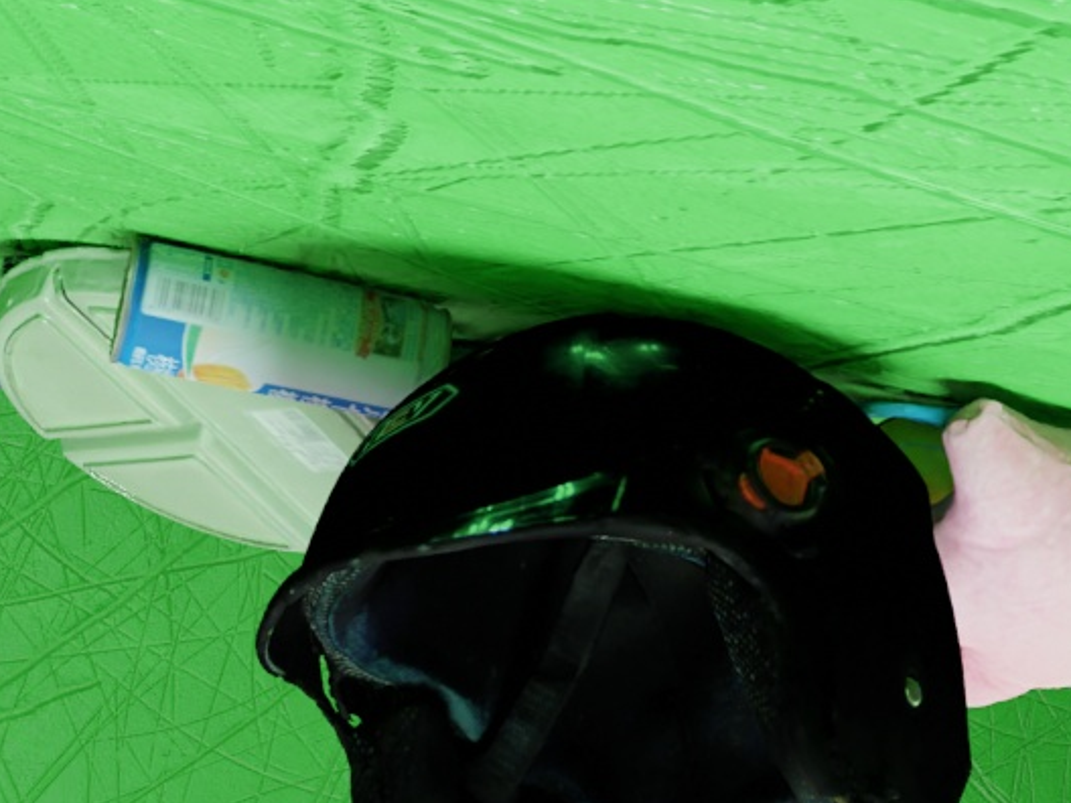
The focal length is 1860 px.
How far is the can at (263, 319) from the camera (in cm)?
77.0
